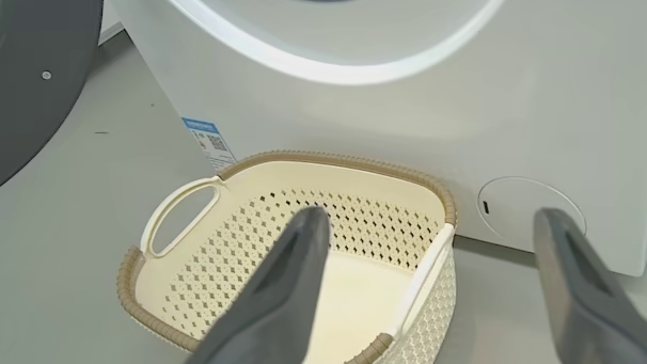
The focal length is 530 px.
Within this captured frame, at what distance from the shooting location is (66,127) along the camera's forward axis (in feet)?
3.781

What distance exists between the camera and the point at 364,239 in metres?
0.590

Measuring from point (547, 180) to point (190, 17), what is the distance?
1.282ft

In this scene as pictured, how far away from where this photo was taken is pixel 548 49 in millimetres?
366

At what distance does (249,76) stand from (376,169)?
16.8 centimetres

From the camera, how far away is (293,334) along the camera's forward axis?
0.090 meters

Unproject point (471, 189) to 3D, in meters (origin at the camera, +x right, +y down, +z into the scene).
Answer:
(0.146, 0.006, 0.505)

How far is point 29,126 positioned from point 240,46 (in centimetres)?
20.6

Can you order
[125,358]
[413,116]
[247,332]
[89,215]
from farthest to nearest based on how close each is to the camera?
[89,215], [125,358], [413,116], [247,332]

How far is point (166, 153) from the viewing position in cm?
95.5

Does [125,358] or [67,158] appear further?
[67,158]

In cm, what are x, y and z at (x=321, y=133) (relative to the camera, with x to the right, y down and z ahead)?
(-0.2, -5.2, 57.2)

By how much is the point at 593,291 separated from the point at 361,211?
0.485 metres

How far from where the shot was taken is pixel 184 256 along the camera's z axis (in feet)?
1.819

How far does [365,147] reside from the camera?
0.548 meters

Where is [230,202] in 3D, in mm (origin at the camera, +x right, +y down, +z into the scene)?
(-102, 22, 596)

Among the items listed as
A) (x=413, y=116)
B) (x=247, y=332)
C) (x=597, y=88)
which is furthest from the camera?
(x=413, y=116)

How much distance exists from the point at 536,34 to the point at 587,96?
0.062 metres

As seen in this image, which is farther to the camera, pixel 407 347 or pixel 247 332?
pixel 407 347

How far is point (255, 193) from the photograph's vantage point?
607mm

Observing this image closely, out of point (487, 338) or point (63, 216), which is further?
point (63, 216)

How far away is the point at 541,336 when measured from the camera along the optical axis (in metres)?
0.472

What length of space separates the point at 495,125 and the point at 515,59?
0.067m
